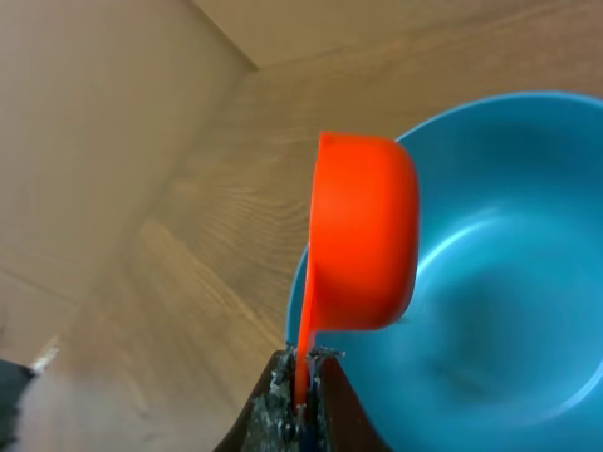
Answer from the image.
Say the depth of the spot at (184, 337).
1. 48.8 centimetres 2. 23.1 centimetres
1
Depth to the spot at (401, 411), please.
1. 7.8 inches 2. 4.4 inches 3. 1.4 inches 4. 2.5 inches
1
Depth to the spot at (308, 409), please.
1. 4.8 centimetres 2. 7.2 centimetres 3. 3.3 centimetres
2
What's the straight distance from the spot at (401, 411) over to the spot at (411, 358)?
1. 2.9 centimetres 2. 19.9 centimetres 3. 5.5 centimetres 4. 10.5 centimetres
1
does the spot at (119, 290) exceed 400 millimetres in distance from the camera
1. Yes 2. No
1
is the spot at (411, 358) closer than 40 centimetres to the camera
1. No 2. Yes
2
